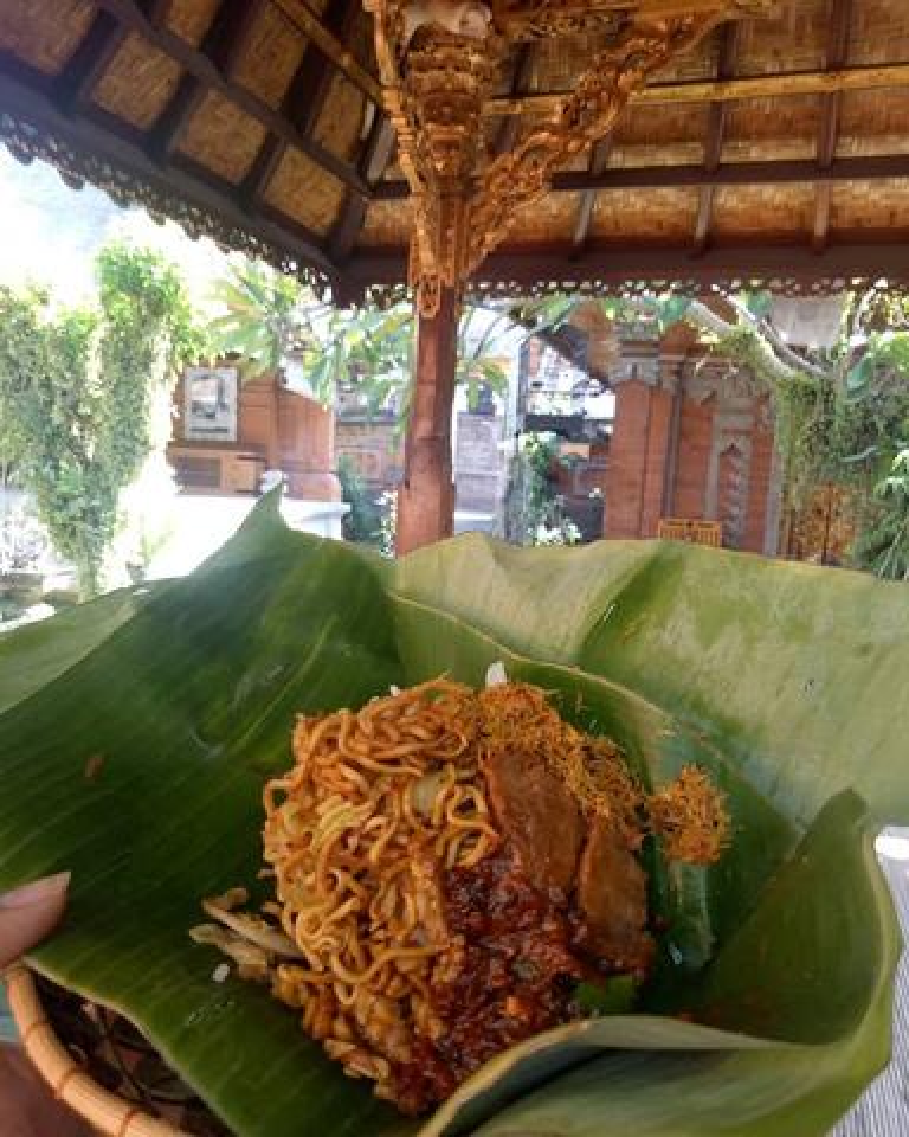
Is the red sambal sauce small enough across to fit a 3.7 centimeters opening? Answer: no
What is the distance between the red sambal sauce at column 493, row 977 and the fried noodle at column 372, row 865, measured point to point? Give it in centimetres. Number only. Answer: 5.0
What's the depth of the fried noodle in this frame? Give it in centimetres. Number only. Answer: 44.5
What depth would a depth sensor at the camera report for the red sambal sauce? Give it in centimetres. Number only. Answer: 43.7
